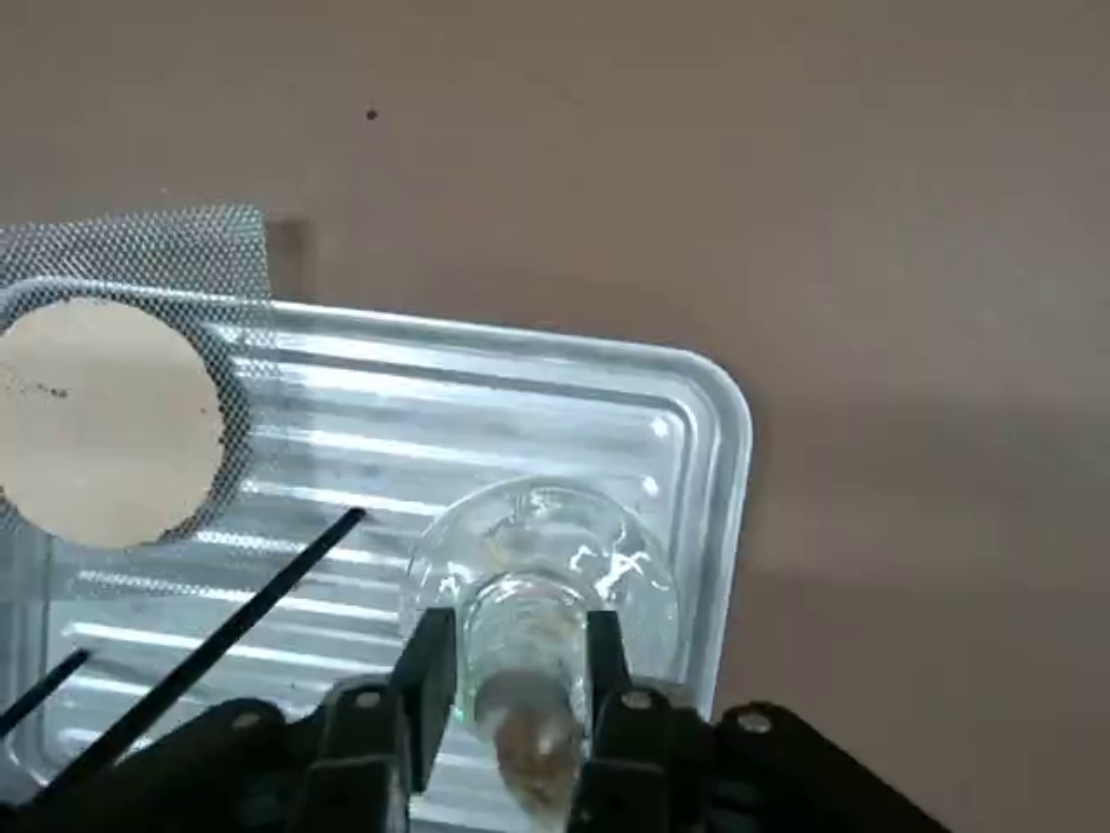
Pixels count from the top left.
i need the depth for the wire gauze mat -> 21.7 centimeters
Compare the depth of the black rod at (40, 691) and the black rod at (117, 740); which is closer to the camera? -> the black rod at (117, 740)
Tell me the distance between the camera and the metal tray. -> 22.8 centimeters
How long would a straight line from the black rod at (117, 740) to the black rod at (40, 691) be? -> 14.7 centimeters
